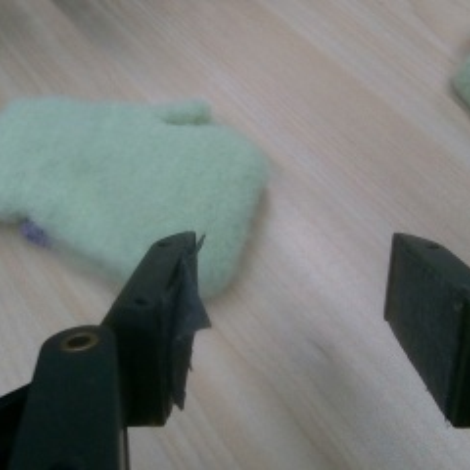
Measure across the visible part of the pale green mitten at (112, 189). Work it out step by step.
Actual size ≈ 6.5 cm
Opposite edges: (82, 258), (150, 106)
Apparent size = √((150 - 82)² + (258 - 106)²) = 167 px
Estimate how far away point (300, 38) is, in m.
0.207
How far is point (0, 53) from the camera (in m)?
0.211
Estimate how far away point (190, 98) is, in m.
0.193
